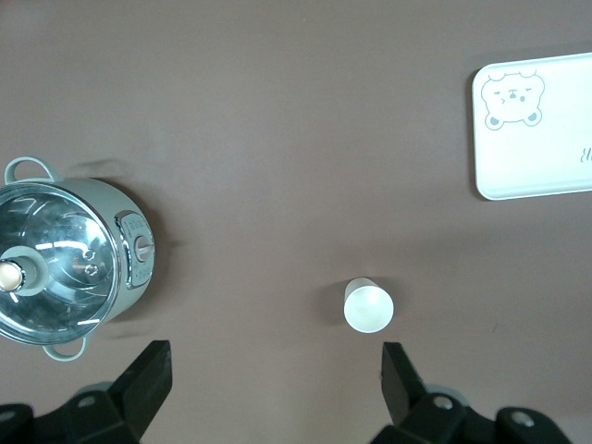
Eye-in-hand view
Would you say the point at (115, 285) sits under 8 inches away from the camera? Reply YES or NO.
Answer: NO.
Has the point at (309, 65) got more than 40 inches of space between it and the camera? Reply YES or NO.
Answer: NO.
How far are the point at (245, 152) and the point at (309, 65) from each other (inches)?
Answer: 7.0 inches.
Between the point at (275, 58) and the point at (92, 395), what's closest to the camera?
Answer: The point at (92, 395).
Quick one: depth of the point at (430, 26) (inches)?
Answer: 22.8 inches.
Range to the point at (302, 35) (inches)?
Answer: 23.1 inches.
Estimate the distance from the camera to the point at (245, 152). Measure in inches.
Answer: 24.2 inches.
